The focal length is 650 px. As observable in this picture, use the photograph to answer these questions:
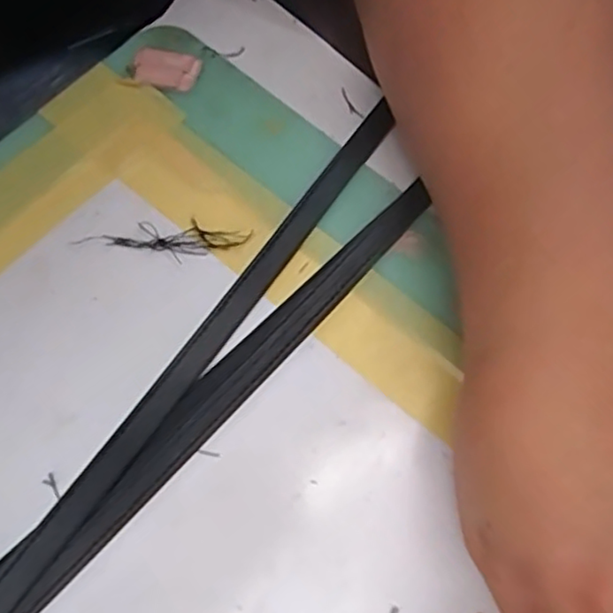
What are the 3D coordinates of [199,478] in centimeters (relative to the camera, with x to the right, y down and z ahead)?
(-4.1, 6.6, 25.2)

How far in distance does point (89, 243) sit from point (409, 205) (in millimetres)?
141

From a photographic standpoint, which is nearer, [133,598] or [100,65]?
[133,598]

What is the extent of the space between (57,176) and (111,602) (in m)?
0.18

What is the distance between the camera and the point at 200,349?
26.1cm

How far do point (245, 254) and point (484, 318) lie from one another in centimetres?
10.5

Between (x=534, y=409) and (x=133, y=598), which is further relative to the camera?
(x=133, y=598)

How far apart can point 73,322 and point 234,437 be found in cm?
8.4

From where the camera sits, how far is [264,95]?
1.027 ft

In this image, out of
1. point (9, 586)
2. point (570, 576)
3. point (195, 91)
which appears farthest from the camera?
point (195, 91)

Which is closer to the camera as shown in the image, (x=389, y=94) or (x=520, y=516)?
(x=520, y=516)

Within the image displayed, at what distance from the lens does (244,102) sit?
311 mm

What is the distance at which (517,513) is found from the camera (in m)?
0.20

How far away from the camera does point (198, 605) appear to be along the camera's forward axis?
0.777 ft

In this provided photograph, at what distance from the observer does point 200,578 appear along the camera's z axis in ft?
0.79

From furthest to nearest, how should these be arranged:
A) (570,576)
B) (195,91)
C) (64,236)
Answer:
(195,91) > (64,236) > (570,576)

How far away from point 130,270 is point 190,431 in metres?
0.08

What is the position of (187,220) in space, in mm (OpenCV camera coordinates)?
(-53, -39, 289)

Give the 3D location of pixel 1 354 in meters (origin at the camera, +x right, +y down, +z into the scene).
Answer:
(-0.127, 0.020, 0.266)

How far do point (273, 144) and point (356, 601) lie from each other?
0.645ft

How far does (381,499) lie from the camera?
0.25m

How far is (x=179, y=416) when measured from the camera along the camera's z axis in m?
0.25

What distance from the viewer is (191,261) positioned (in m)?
0.28
